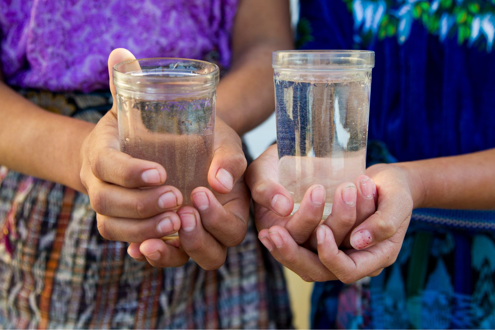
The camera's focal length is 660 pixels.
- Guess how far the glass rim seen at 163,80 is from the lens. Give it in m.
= 0.445
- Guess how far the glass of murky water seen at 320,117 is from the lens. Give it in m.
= 0.499
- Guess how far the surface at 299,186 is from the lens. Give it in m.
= 0.518
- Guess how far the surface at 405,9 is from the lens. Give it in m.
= 0.623
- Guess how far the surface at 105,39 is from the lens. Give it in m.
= 0.623
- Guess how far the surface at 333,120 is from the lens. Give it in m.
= 0.499
